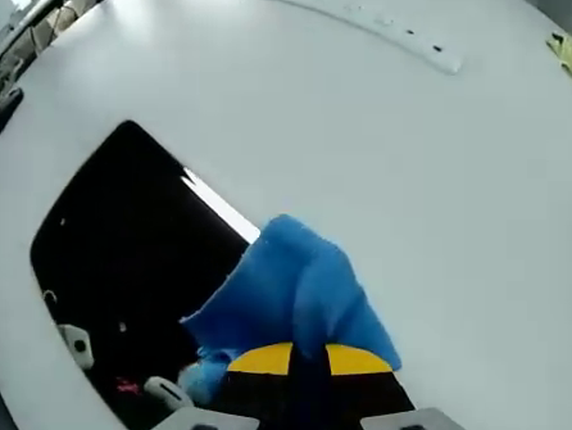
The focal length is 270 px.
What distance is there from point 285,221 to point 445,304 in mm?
102

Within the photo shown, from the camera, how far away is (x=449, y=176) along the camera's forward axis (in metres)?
0.154

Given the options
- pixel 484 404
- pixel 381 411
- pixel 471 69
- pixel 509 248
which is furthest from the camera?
pixel 471 69

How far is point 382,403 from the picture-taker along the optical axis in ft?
0.202

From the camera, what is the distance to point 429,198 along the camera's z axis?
0.150 m

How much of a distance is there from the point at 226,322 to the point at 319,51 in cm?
21.7

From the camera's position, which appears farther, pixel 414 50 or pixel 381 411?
pixel 414 50

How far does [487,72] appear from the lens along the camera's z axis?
190 millimetres

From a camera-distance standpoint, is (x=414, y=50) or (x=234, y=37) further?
(x=234, y=37)

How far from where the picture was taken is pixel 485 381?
0.107m

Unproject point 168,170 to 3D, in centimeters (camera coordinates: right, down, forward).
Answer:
(-7.8, -3.0, 16.6)

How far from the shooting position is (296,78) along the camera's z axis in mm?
192

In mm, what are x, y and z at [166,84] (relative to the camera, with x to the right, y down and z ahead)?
(-109, -118, 207)

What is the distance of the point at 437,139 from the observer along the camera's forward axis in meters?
0.165

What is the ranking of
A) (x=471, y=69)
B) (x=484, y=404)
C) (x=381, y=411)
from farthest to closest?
(x=471, y=69)
(x=484, y=404)
(x=381, y=411)

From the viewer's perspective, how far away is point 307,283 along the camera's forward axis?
11.1 cm

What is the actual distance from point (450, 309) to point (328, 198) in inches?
3.84

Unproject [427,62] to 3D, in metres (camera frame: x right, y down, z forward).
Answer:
(0.127, -0.141, 0.194)

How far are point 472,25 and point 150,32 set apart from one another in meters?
0.416

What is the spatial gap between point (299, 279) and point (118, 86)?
0.263 metres

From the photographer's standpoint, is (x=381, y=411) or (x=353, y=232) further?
(x=353, y=232)

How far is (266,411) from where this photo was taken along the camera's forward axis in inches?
2.39

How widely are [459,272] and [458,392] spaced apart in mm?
74
